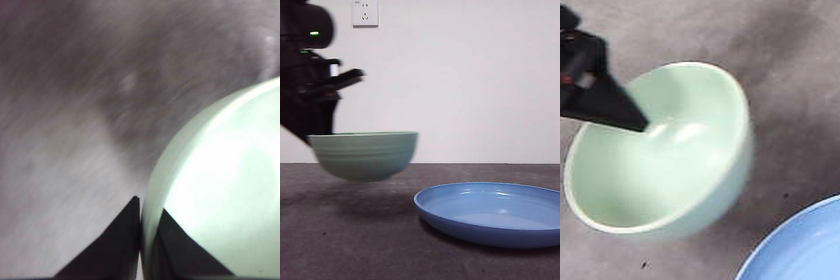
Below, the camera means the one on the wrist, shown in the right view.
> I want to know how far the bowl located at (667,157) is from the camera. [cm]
~45.4 cm
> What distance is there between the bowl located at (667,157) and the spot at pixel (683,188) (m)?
~0.028 m
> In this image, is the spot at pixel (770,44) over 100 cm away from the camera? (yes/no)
no
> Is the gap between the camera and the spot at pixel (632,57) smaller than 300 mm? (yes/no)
no
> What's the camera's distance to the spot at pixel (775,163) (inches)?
~19.2 in
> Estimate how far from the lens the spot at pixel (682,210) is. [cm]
~36.4 cm
